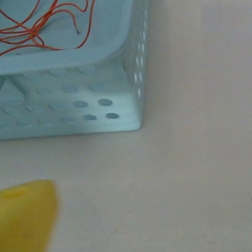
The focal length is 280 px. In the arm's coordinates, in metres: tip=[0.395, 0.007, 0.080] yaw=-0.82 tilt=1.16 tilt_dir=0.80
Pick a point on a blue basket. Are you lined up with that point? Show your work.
Blue basket: at (70, 102)
Going straight down, the gripper lands at: (185, 241)
Offset right in the image: about -0.059 m
Offset up in the image: about 0.060 m
Image right, in the arm's axes = (cos(yaw), sin(yaw)) = (cos(-0.82), sin(-0.82)) = (0.682, -0.731)
Image up, in the arm's axes = (-sin(yaw), cos(yaw)) = (0.731, 0.682)
Move = offset right * image right + offset up * image up = -0.059 * (0.682, -0.731) + 0.060 * (0.731, 0.682) = (0.004, 0.084) m
Target = tip + move = (0.395, 0.007) + (0.004, 0.084) = (0.399, 0.091) m
Length of the move = sqrt(0.004^2 + 0.084^2) = 0.084 m
Lined up (within 0.02 m)? 0.084 >= 0.02, so no
